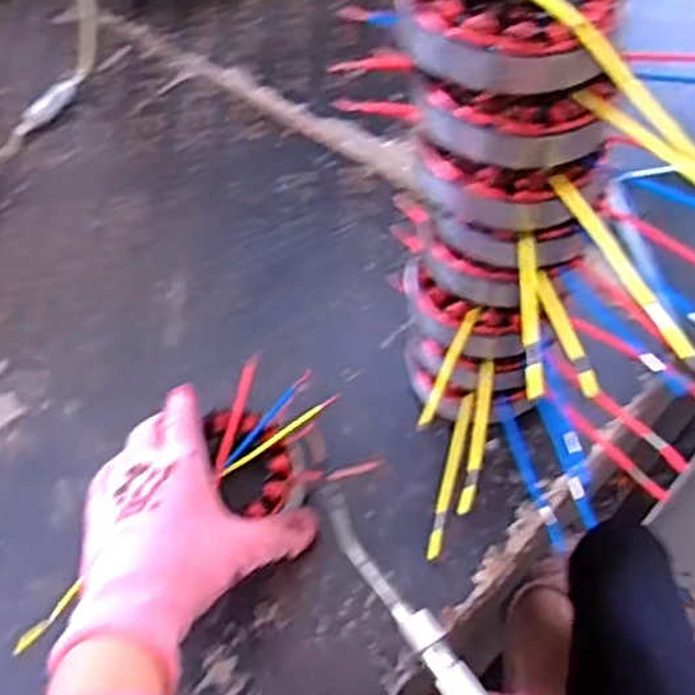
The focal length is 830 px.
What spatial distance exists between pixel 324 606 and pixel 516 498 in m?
0.12

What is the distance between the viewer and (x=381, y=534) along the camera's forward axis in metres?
0.46

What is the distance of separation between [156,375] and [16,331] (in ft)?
0.40

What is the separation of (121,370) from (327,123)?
0.902 ft

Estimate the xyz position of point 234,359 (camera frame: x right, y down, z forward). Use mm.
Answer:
(-78, 8, 568)

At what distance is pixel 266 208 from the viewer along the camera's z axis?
651 mm

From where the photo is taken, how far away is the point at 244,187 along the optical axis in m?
0.68

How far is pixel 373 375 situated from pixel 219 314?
0.13 metres

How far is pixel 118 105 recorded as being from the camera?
764 millimetres

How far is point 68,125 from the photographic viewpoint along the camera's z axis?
0.76 m

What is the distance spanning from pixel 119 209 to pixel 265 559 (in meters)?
0.35

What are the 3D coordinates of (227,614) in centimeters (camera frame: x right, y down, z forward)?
(-6.8, 15.0, 46.4)

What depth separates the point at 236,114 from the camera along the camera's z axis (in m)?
0.72

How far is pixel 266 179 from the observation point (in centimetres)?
67.7

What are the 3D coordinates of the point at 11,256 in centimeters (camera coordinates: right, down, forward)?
(-26.4, -7.1, 65.2)

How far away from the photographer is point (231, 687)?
43.2 centimetres

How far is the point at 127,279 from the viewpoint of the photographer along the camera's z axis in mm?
627
